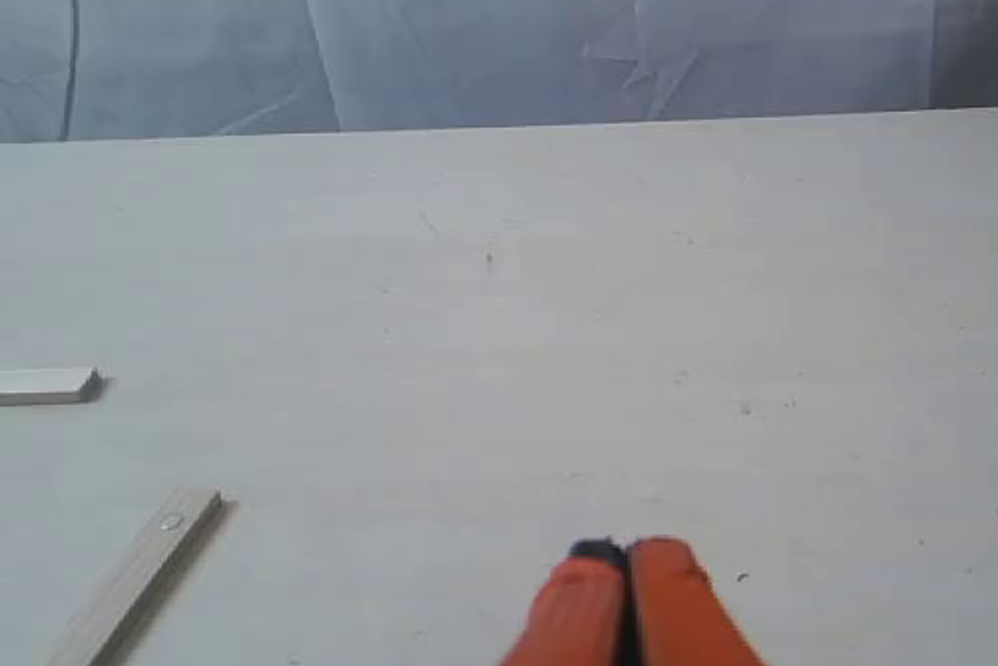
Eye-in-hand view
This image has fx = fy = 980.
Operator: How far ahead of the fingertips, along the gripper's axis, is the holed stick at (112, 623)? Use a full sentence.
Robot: Moving straight along its axis, the tool tip reaches the level of the holed stick at (112, 623) after 18.2 centimeters.
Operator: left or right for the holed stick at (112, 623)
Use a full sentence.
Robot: Relative to the end effector, the holed stick at (112, 623) falls on the left.
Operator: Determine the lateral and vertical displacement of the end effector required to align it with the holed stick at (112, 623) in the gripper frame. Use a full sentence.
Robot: To line the gripper up with the holed stick at (112, 623) in its own frame, it should move 17.4 centimeters left and 13.1 centimeters down.
